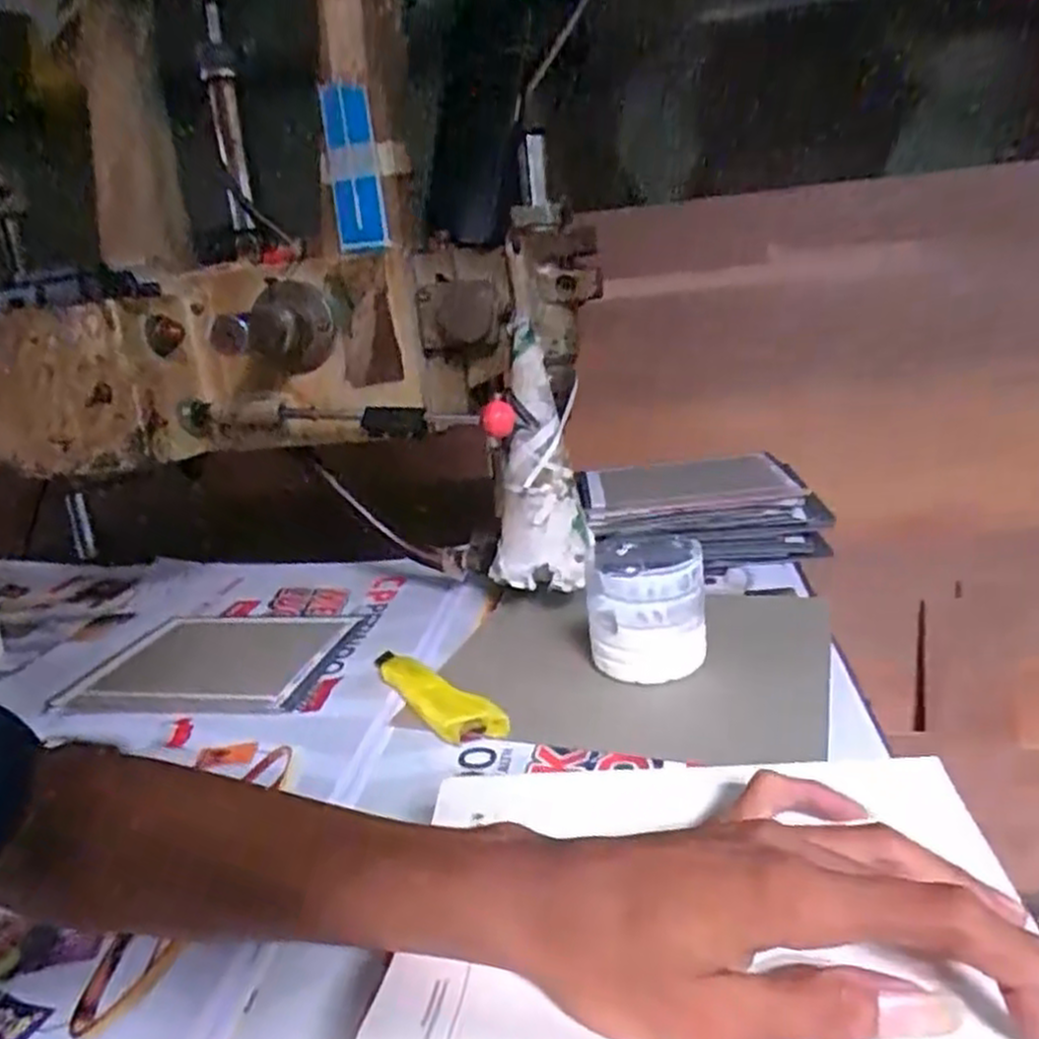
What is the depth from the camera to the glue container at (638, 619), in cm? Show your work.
Edges: (648, 535), (647, 685)
True span parallel to the image plane ≈ 11.3 cm
Span in pixels = √((648 - 647)² + (685 - 535)²) = 150 px
Focal length ≈ 790 px
Distance from the camera = focal length · true span / span in pixels = 790 · 11.3 / 150 = 59.5 cm
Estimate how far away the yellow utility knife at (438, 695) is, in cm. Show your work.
Edges: (374, 661), (508, 735)
True span parallel to the image plane ≈ 11.3 cm
Span in pixels = √((508 - 374)² + (735 - 661)²) = 153 px
Distance from the camera = focal length · true span / span in pixels = 790 · 11.3 / 153 = 58.3 cm
